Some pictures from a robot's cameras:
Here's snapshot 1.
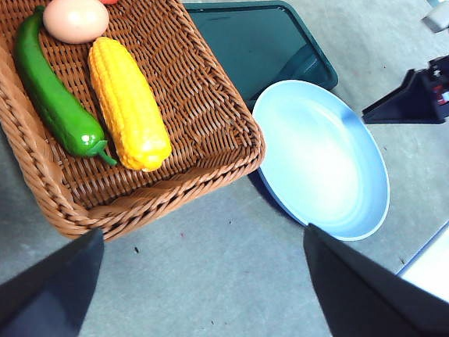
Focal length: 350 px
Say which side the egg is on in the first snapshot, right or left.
left
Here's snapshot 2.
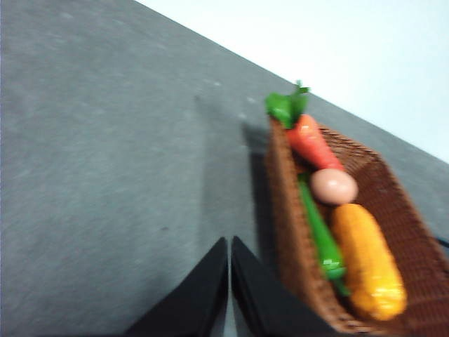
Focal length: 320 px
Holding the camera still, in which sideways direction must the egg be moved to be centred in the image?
left
